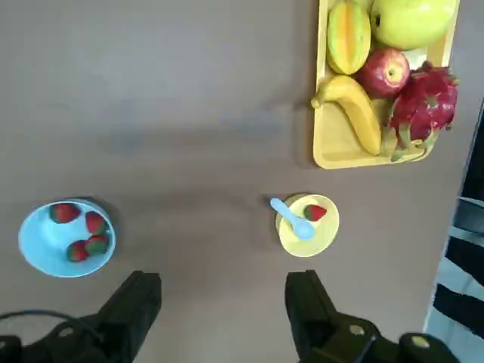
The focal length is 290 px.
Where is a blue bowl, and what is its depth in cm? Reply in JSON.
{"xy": [45, 250], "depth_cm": 42.7}
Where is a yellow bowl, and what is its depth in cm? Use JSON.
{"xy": [311, 243], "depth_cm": 55.0}
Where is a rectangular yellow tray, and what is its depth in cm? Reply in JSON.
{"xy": [333, 159], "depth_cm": 52.7}
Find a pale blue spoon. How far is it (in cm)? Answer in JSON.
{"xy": [294, 219], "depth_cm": 51.3}
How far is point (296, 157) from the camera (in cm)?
52.8
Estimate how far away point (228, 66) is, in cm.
45.2
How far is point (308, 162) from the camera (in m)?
0.538
